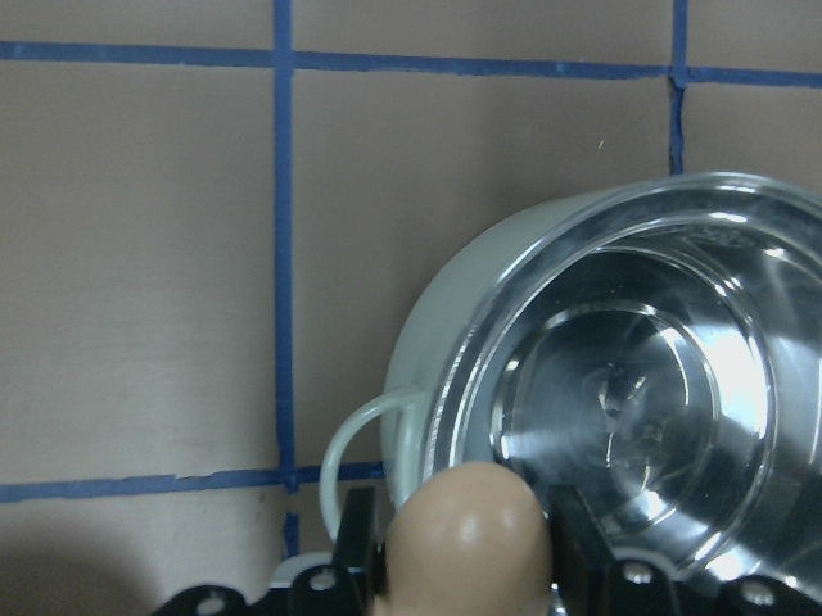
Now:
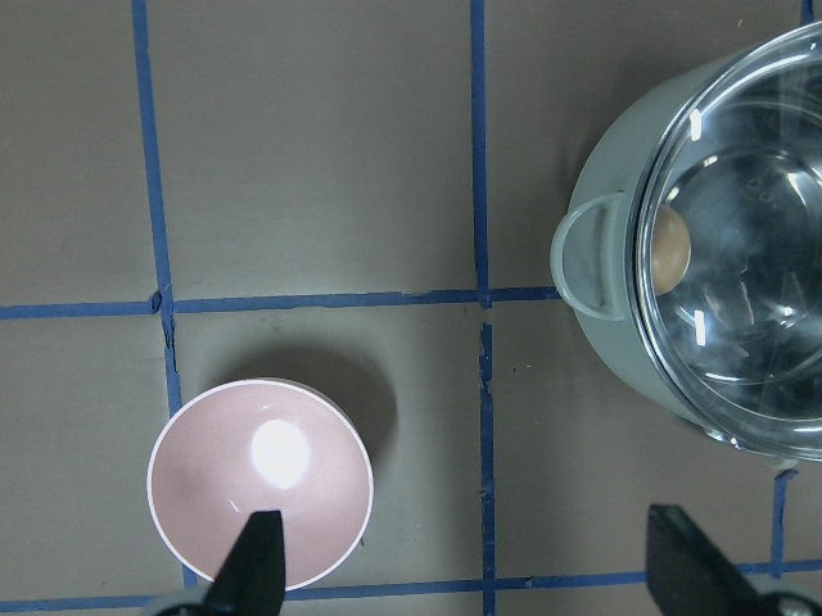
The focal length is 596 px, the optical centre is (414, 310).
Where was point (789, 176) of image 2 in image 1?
[657, 336]
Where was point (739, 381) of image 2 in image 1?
hidden
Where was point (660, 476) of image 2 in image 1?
out of view
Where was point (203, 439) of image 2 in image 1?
out of view
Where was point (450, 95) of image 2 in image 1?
[241, 222]
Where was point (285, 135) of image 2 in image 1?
[12, 268]
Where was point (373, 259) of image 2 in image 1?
[135, 432]
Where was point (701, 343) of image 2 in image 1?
hidden
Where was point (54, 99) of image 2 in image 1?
out of view
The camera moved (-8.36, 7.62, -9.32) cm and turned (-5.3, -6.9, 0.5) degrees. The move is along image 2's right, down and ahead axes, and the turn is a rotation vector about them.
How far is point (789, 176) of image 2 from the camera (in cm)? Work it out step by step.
Match in image 1: (657, 336)
Lens distortion: small
With the camera's turn undone = (657, 336) rotated by (5.3, 6.9, -0.5) degrees = (746, 278)
Parallax in y = 278 - 176 = 102 px
Pixels from centre = 278 - 310 = -32 px
Depth = (focal length · move down - pixels from centre · move ahead) / parallax = (596 · 7.62 - (-32) · (-9.32)) / 102 = (4541.52 - 298.24) / 102 = 4243.28 / 102 = 41.6 cm
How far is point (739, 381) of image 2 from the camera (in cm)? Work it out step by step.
Match in image 1: hidden, so can't triangulate
Depth ≈ 41.5 cm
